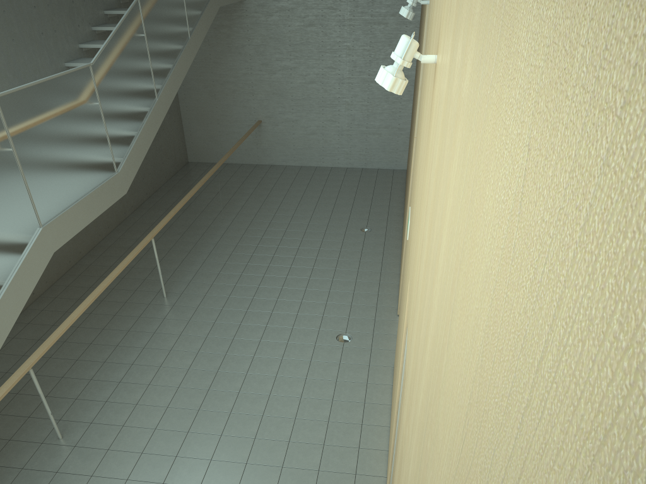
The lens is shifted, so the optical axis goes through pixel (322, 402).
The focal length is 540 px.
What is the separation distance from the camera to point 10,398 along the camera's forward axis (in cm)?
545

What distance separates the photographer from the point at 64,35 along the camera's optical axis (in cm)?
714

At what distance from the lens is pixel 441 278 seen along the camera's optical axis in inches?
39.4

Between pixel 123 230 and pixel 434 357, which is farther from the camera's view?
pixel 123 230

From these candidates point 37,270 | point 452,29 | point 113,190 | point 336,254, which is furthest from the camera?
point 336,254

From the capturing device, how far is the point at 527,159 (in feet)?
1.28

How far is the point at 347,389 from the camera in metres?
5.52

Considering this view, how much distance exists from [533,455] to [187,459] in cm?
468

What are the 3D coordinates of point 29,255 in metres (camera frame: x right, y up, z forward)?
(-2.47, 1.24, 4.51)

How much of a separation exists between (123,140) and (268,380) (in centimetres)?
313

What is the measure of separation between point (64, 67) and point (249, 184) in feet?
12.6

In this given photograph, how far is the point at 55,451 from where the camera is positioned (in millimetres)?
4865

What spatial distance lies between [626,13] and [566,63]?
9 centimetres

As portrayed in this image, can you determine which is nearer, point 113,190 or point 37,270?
point 37,270

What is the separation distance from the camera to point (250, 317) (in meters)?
6.63

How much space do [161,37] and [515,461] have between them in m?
7.98

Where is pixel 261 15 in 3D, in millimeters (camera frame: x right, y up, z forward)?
(-1120, 7052, 9761)

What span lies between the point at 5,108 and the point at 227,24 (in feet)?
24.6

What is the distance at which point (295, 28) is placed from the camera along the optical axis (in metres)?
9.81

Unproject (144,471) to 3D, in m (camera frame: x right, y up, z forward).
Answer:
(-1.55, -0.61, 4.67)

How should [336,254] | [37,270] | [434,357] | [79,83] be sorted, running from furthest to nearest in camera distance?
1. [336,254]
2. [79,83]
3. [37,270]
4. [434,357]

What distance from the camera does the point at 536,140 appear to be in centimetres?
37

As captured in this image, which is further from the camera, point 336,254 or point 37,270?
point 336,254
